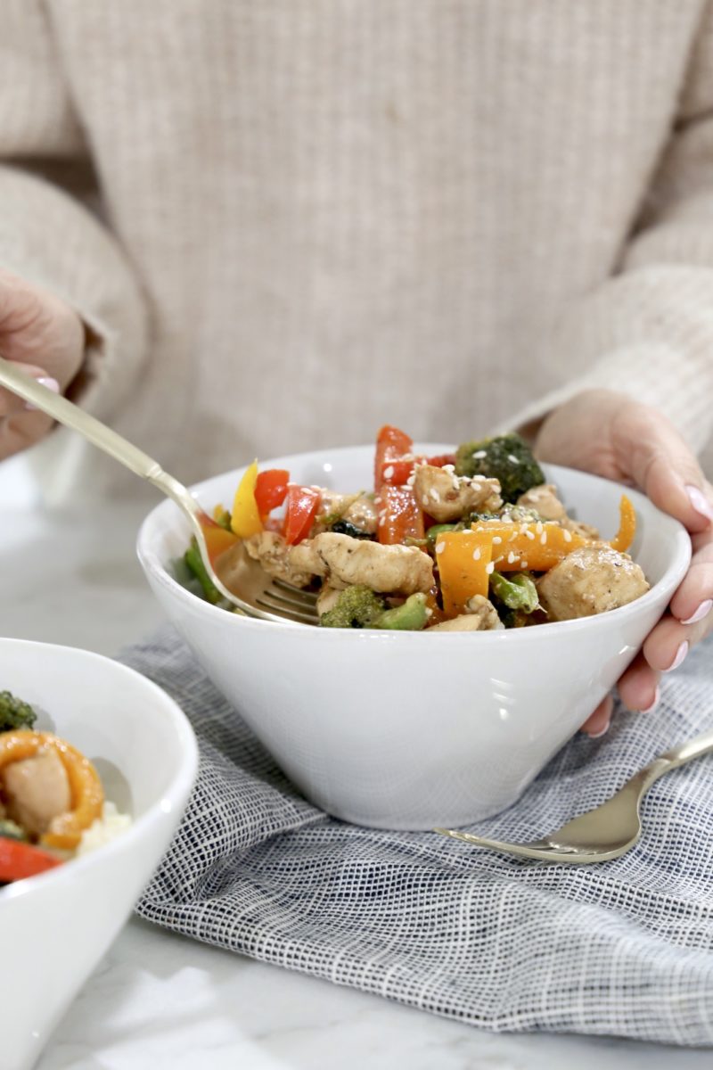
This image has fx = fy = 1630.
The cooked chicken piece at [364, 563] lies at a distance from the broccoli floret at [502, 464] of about 88 mm.
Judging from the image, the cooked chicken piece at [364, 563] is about 44 mm long.
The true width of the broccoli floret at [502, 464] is 31 mm.
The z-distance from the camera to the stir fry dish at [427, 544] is 522 mm.
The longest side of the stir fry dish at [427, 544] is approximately 143 mm.
